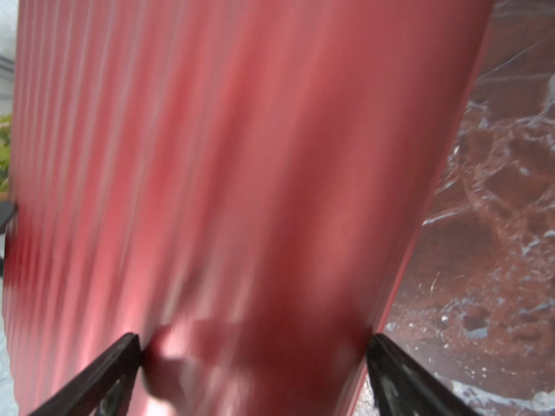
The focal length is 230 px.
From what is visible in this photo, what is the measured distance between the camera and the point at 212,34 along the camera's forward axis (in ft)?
0.255

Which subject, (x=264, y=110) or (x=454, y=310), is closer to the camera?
(x=264, y=110)

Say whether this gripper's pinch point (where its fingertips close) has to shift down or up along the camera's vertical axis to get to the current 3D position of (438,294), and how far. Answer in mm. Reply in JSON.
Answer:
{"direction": "down", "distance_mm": 31}

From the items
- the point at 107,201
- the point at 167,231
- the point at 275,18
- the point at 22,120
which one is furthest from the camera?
the point at 22,120

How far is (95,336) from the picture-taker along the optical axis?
0.382ft

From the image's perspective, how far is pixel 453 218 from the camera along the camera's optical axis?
10.05 inches

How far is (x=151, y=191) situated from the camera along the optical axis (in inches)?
3.72

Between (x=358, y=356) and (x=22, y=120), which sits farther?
(x=22, y=120)

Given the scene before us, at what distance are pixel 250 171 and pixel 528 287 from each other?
0.938 ft

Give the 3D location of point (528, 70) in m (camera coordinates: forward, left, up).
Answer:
(0.239, -0.223, 0.115)

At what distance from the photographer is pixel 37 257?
0.560 ft

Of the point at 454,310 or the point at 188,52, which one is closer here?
the point at 188,52

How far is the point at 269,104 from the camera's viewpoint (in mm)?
72

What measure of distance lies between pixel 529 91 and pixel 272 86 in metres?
0.287

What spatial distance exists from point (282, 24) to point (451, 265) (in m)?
0.272

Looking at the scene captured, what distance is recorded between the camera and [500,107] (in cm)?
24.5

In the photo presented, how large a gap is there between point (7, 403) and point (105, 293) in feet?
2.518

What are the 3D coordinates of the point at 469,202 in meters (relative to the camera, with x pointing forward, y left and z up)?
(0.251, -0.184, 0.005)

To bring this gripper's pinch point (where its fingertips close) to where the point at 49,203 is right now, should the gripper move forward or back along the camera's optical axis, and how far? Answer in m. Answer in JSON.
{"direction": "forward", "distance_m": 0.058}

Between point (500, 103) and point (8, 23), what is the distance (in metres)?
0.752

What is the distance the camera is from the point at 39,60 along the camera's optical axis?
0.553 feet

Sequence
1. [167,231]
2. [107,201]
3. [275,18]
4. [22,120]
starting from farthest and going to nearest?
[22,120] → [107,201] → [167,231] → [275,18]

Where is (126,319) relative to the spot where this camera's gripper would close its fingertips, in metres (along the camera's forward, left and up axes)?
(0.007, 0.060, 0.002)

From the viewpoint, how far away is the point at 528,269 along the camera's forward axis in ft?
0.762

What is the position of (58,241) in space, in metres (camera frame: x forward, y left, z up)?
(0.142, 0.148, -0.021)

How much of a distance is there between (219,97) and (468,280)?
0.283 metres

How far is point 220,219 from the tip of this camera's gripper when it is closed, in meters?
0.051
